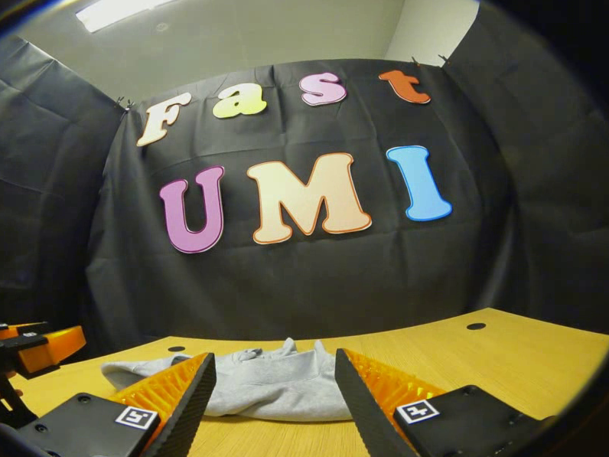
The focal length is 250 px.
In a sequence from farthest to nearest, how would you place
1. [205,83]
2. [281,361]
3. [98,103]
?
[205,83]
[98,103]
[281,361]

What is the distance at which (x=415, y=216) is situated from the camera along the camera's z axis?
0.731 m

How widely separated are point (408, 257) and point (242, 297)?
0.537 meters

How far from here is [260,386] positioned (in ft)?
0.955

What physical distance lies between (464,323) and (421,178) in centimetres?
54.3

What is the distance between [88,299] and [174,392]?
104.4cm

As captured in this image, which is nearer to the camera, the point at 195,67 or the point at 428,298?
the point at 428,298

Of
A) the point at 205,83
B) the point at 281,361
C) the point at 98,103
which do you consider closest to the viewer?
the point at 281,361

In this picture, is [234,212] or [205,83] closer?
[234,212]

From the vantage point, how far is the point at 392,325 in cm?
65.6

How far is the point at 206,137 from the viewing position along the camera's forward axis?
0.844m

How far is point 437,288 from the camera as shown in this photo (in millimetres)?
669

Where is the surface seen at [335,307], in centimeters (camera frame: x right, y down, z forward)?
(9.6, 26.1, 68.4)

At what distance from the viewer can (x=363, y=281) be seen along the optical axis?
2.277 ft

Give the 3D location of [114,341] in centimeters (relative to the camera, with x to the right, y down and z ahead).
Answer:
(-76.2, 51.5, 66.5)

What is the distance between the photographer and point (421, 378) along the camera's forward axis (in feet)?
1.032

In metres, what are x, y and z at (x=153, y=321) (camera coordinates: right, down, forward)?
(-0.563, 0.397, 0.730)

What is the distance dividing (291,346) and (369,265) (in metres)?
0.347

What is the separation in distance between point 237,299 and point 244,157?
1.817 feet

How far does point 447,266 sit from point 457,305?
15.4 cm

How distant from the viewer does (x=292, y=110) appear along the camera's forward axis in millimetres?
882

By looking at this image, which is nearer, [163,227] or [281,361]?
[281,361]

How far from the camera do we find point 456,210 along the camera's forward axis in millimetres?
723
